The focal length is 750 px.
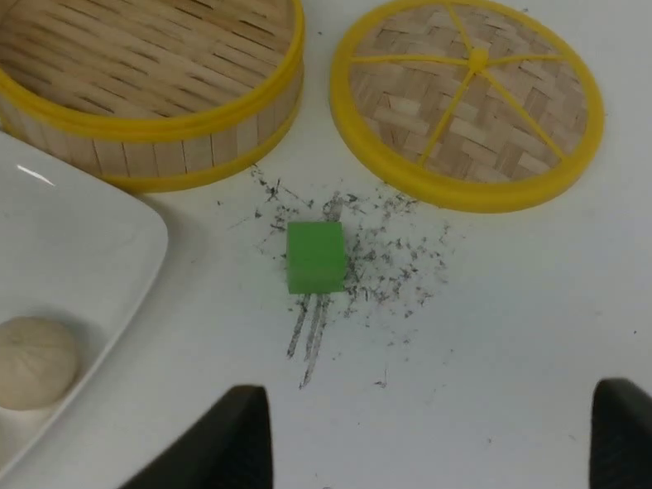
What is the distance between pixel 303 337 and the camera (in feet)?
1.557

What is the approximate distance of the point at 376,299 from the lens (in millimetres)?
493

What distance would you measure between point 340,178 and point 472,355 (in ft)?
0.535

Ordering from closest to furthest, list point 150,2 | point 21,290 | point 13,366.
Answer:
point 13,366 → point 21,290 → point 150,2

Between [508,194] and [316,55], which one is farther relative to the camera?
[316,55]

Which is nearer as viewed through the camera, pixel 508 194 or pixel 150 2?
pixel 508 194

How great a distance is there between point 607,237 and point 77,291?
36.3 cm

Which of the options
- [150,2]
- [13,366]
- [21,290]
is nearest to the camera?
[13,366]

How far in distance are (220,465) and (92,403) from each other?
375mm

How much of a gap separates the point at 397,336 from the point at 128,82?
25.9 centimetres

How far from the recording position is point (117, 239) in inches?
19.49

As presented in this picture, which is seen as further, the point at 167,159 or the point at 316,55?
the point at 316,55

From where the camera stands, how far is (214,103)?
538 millimetres

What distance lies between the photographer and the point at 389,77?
57.3cm

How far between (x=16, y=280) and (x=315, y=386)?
19.2cm

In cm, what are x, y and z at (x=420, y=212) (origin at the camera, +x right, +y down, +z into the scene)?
(6.8, -2.3, 53.5)

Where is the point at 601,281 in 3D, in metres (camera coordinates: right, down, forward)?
(0.194, 0.026, 0.513)

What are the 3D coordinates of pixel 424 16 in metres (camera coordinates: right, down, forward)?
(0.080, -0.187, 0.612)

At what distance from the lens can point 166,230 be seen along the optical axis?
0.513 m

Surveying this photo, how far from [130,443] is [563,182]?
1.122ft

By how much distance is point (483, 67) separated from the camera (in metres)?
0.571

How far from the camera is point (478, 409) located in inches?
17.89

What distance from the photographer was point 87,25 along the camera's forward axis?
1.870ft
